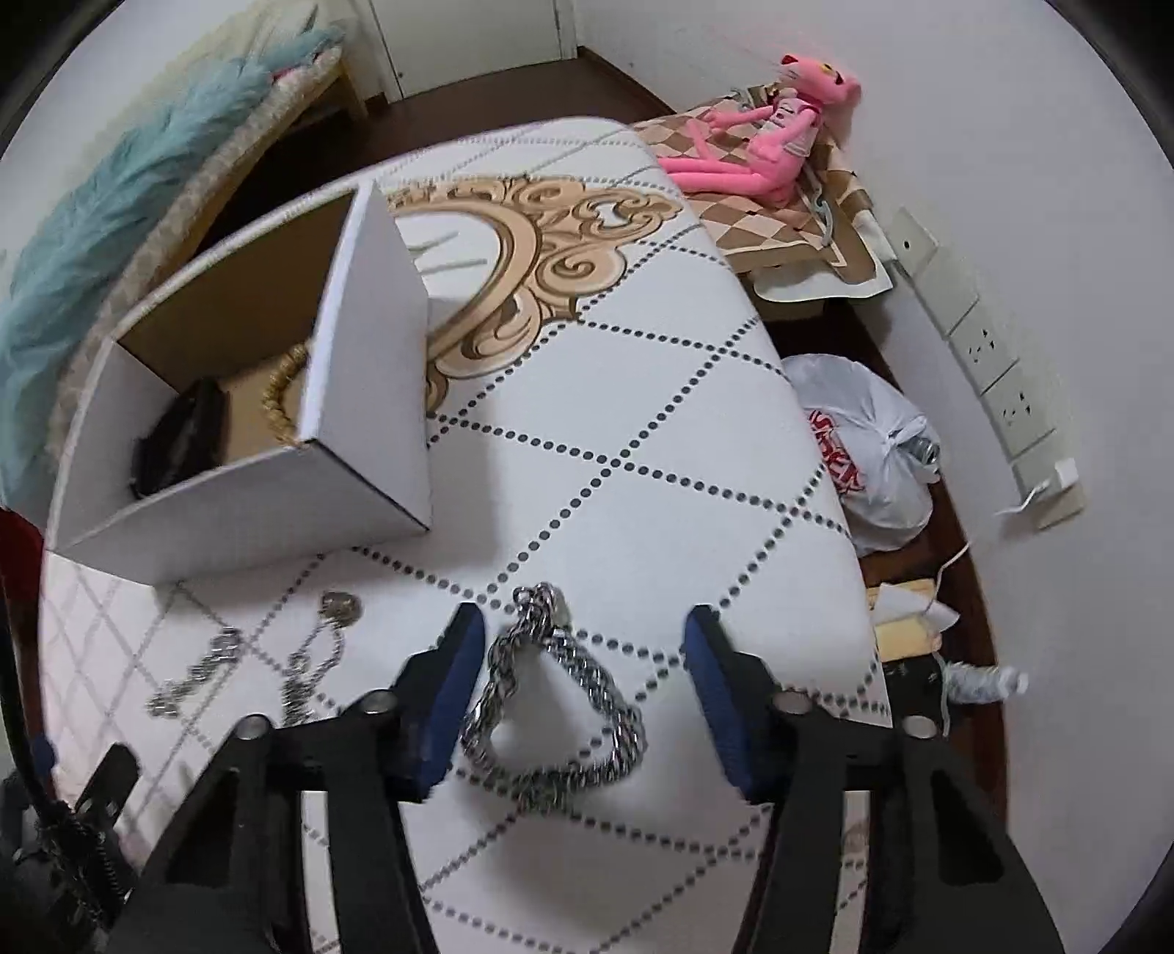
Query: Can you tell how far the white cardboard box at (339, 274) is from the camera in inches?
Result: 4.0
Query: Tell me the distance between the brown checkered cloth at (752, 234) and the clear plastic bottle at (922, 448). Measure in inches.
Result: 13.6
